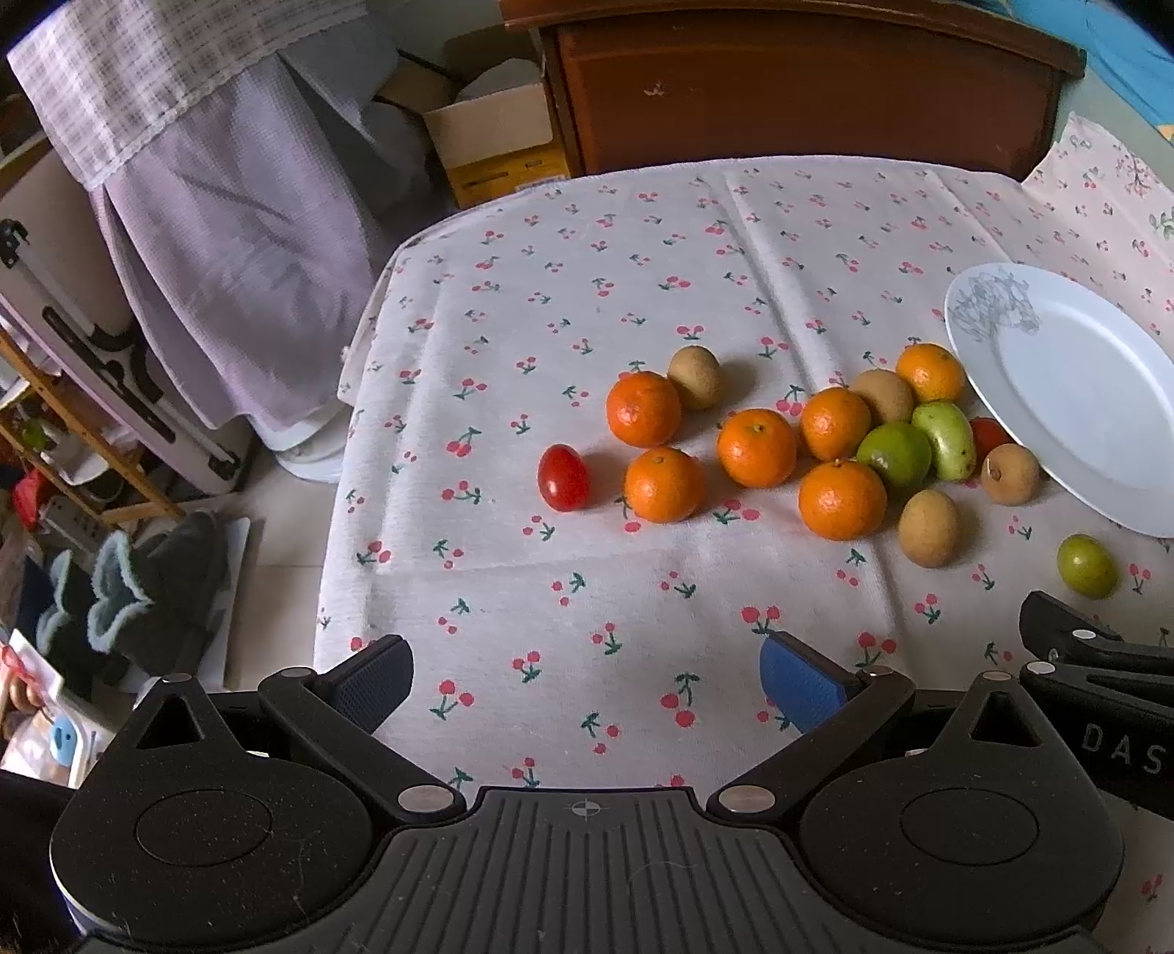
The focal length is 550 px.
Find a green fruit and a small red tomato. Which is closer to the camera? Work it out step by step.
Green fruit: at (947, 428), depth ≈ 19.1 cm
Small red tomato: at (564, 481), depth ≈ 21.8 cm
Depths: 19.1 < 21.8
Closer to the camera: green fruit
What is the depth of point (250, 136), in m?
0.344
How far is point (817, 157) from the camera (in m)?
0.354
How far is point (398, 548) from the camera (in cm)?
23.0
